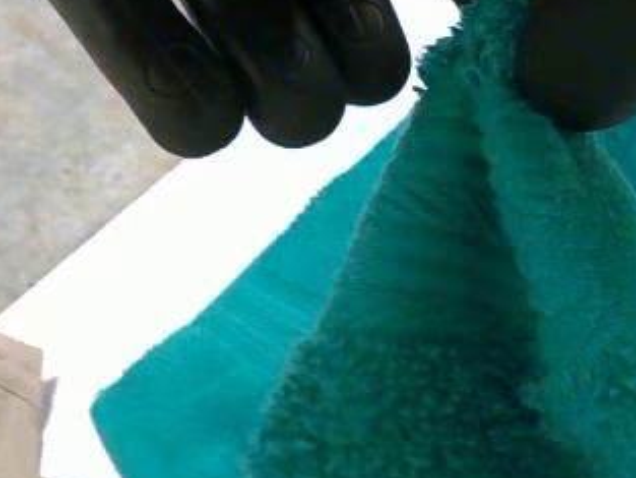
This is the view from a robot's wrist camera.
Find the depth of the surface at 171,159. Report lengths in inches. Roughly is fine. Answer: Depth: 25in.
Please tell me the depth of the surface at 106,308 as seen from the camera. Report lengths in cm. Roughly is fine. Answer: About 47cm.
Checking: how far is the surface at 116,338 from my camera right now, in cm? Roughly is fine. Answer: Maybe 43cm.
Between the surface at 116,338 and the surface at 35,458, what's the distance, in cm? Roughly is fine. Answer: It comes to 8cm.
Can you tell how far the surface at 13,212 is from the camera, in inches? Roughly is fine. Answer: 23in or so.
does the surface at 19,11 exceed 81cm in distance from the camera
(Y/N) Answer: N.
